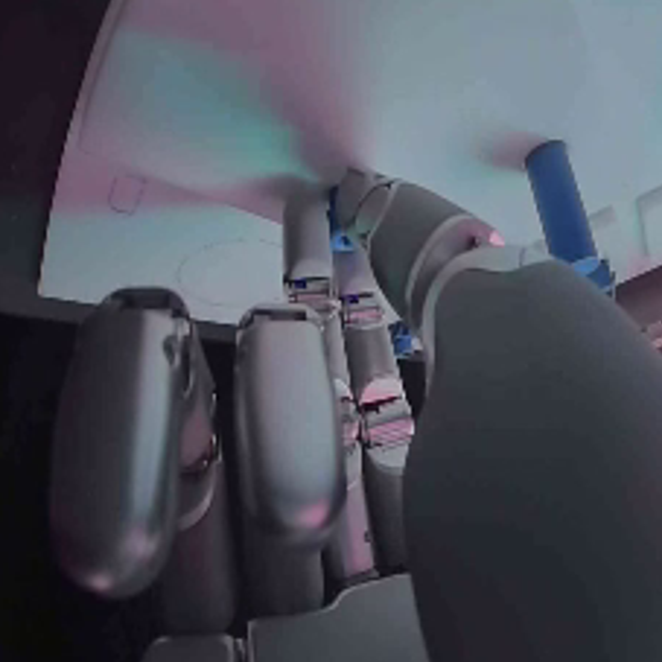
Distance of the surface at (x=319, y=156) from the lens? 0.121 meters
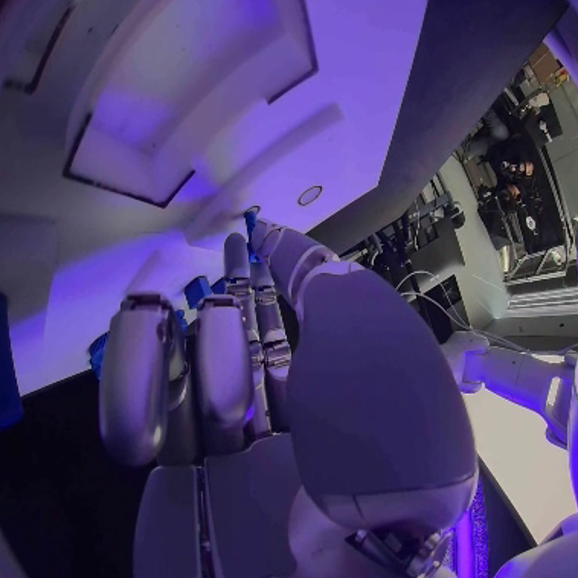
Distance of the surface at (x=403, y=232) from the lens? 0.699 meters
